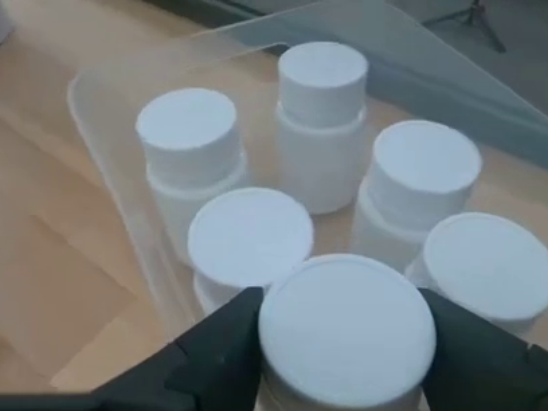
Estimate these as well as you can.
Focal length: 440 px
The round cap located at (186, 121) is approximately 34 mm in width.
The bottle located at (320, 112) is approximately 37 mm in width.
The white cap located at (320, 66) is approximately 34 mm in width.
